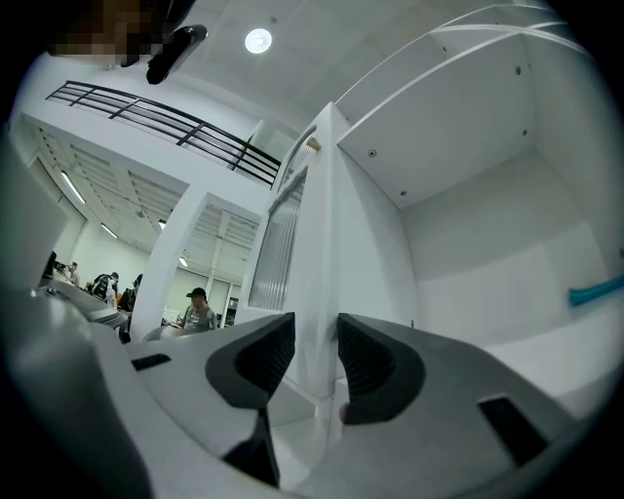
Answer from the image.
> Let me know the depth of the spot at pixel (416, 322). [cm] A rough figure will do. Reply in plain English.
About 21 cm from the camera.
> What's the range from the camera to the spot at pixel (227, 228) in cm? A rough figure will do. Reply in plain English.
Depth: 238 cm.
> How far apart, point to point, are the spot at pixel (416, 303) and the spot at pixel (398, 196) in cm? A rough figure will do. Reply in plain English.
Roughly 23 cm.
